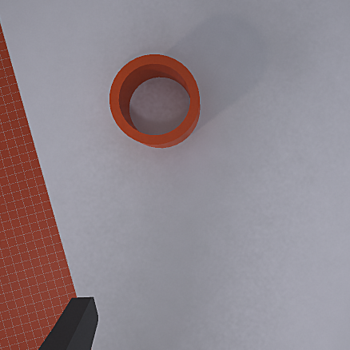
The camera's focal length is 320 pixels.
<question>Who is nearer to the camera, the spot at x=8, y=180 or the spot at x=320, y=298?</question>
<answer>the spot at x=320, y=298</answer>
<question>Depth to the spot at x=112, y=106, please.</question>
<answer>about 34.4 centimetres</answer>
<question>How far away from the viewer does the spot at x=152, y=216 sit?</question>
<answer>about 39.0 centimetres</answer>
